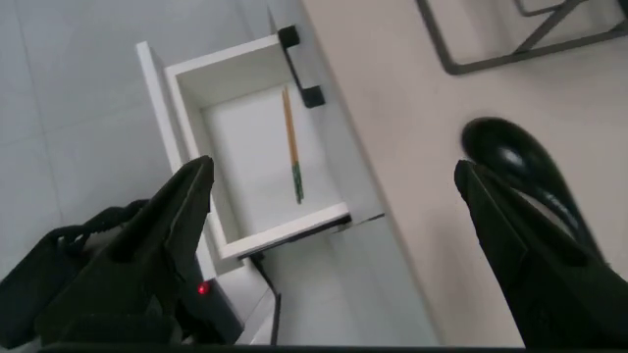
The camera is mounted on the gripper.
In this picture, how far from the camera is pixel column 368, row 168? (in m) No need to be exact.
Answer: 0.22
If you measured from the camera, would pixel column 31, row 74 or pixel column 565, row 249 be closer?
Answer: pixel column 565, row 249
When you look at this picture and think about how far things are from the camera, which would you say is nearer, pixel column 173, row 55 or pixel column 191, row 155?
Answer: pixel column 191, row 155
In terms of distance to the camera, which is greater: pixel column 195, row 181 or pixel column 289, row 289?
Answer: pixel column 289, row 289
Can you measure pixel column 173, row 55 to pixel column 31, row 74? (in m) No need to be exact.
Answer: 0.48
